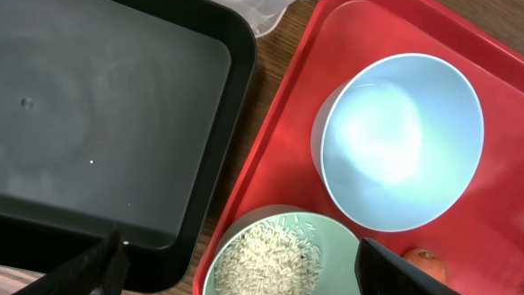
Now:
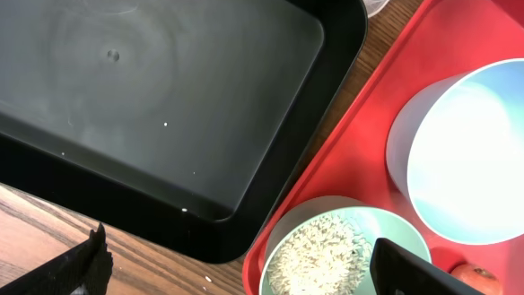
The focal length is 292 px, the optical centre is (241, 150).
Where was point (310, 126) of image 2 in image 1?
[224, 144]
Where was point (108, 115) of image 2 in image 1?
[32, 161]
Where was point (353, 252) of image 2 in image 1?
[301, 257]
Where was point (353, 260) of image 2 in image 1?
[303, 265]
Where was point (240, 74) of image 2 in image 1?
[157, 103]
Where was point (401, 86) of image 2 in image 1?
[314, 91]
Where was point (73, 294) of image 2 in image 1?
on the gripper
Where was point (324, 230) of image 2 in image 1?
[267, 240]
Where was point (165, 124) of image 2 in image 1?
[91, 161]
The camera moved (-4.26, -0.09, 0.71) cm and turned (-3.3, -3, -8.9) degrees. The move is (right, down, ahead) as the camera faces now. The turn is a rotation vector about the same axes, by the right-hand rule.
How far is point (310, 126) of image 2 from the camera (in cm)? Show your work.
In image 1: (224, 144)
Lens distortion: small
Without the rotation = (224, 144) rotated by (3.3, 3, 8.9) degrees = (242, 126)
Parallax in x = 242 - 310 = -68 px
Pixels from centre = 242 - 241 = 1 px
Depth = (focal length * move right - pixels from centre * move ahead) / parallax = (292 * (-4.26) - 1 * 0.71) / (-68) = (-1243.92 - 0.71) / (-68) = -1244.63 / (-68) = 18.3 cm
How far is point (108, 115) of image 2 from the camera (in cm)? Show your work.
In image 1: (32, 161)
Lens distortion: small
Without the rotation = (32, 161) rotated by (3.3, 3, 8.9) degrees = (56, 114)
Parallax in x = 56 - 108 = -52 px
Pixels from centre = 56 - 241 = -185 px
Depth = (focal length * move right - pixels from centre * move ahead) / parallax = (292 * (-4.26) - (-185) * 0.71) / (-52) = (-1243.92 - (-131.35)) / (-52) = -1112.57 / (-52) = 21.4 cm
